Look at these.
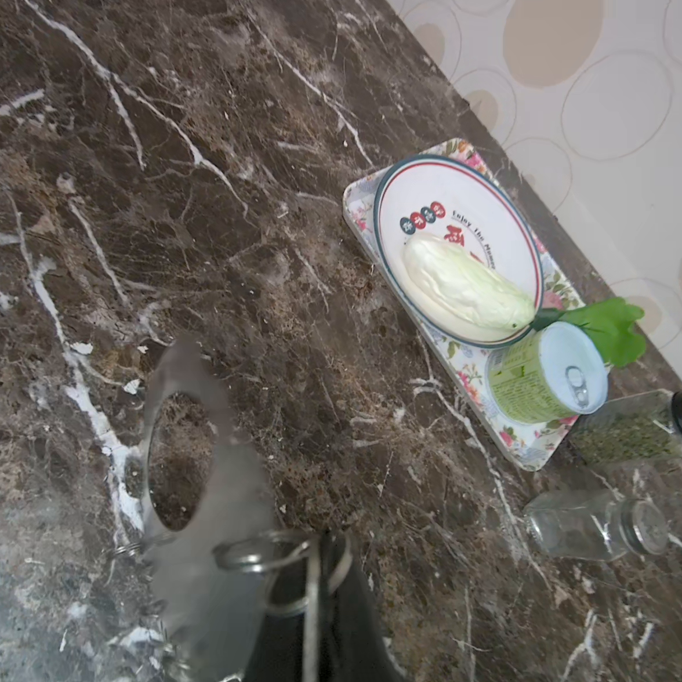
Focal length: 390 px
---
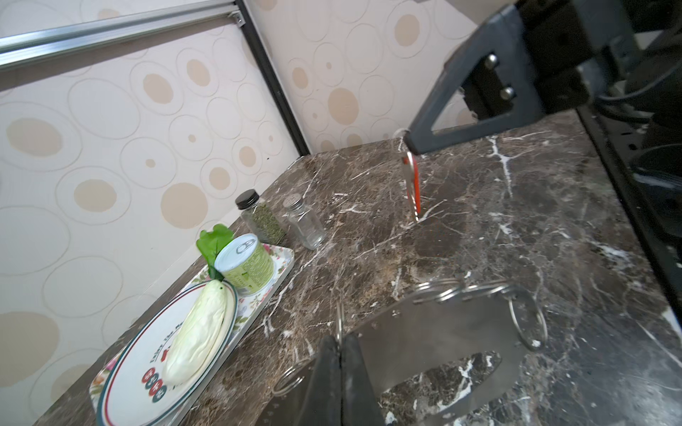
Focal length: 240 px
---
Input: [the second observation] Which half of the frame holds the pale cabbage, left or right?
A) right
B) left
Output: B
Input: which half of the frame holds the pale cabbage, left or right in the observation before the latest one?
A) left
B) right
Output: B
